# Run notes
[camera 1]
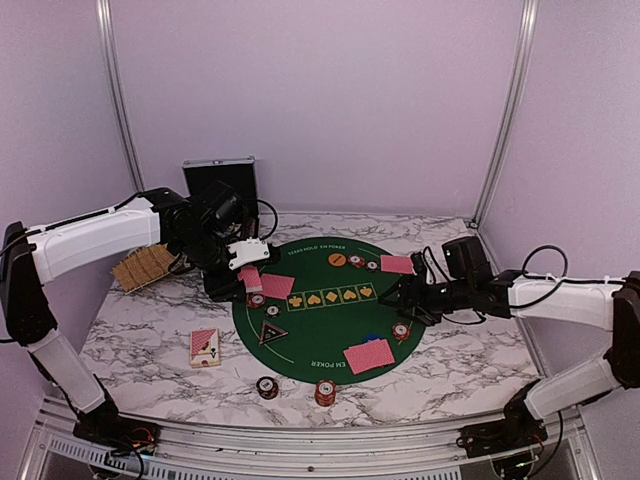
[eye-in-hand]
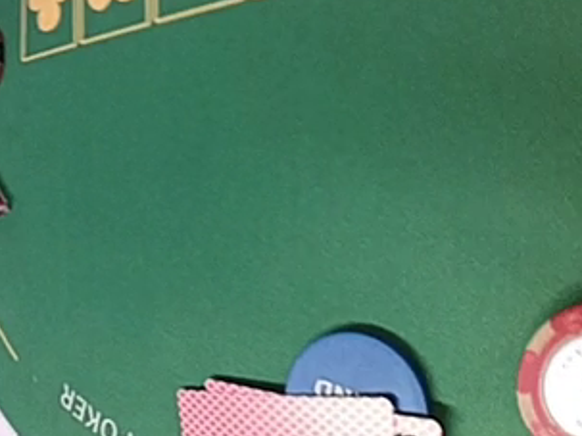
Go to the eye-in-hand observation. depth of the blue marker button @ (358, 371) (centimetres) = 19.3
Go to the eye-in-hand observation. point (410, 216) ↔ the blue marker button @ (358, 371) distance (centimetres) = 4.8
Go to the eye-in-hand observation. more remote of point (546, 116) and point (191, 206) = point (191, 206)
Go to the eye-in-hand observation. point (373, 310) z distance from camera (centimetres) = 19.2
